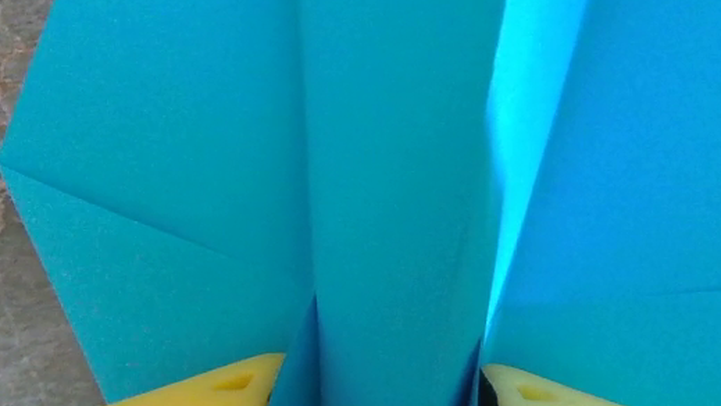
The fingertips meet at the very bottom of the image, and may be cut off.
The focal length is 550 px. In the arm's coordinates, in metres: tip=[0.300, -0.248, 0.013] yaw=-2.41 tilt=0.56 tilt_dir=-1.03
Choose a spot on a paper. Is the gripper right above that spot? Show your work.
Paper: pixel (502, 109)
Going straight down, the gripper lands at: (383, 397)
Gap right in the picture ~ 0.019 m
Gap up in the picture ~ 0.047 m
Picture right, in the arm's axes = (cos(yaw), sin(yaw)) = (cos(-2.41), sin(-2.41)) = (-0.744, -0.668)
Picture up, in the arm's axes = (-sin(yaw), cos(yaw)) = (0.668, -0.744)
Move = gap right * picture right + gap up * picture up = 0.019 * (-0.744, -0.668) + 0.047 * (0.668, -0.744) = (0.017, -0.048) m
Target = tip + move = (0.300, -0.248) + (0.017, -0.048) = (0.317, -0.296) m
Distance to move = sqrt(0.017**2 + (-0.048)**2) = 0.051 m
Lined up (within 0.02 m)? 0.051 >= 0.02, so no
